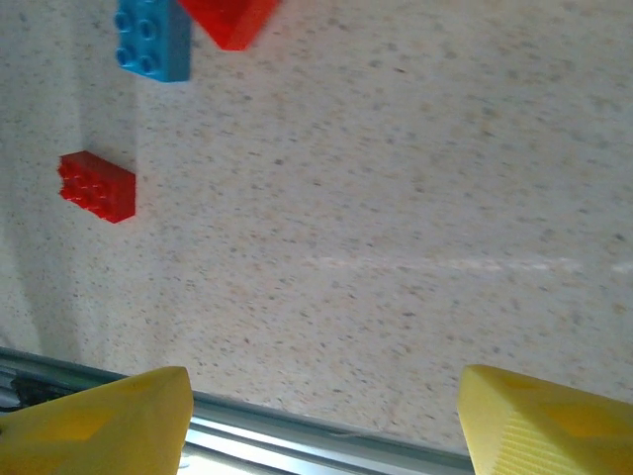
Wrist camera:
1. left or right to line up w/ the red lego seen at (231, 22)? Tell me briefly.
Looks like left.
2. What's the distance from the claw tips to the small red plastic brick seen at (97, 185) in cm? A rough figure will do. Tell me briefly.
Approximately 22 cm.
3. How far laterally do the gripper fingers have to travel to be aligned with the blue brick seen at (154, 27) in cm? A rough figure will do. Tell me briefly.
Close to 8 cm to the left.
4. How far past the fingertips, in the pointing direction, is the red lego seen at (231, 22) in cm? A rough figure will do. Tell me briefly.
12 cm in the pointing direction.
5. Distance of the blue brick seen at (154, 27) from the lens in cm? A rough figure will do. Answer in a sentence.
The blue brick seen at (154, 27) sits about 18 cm away.
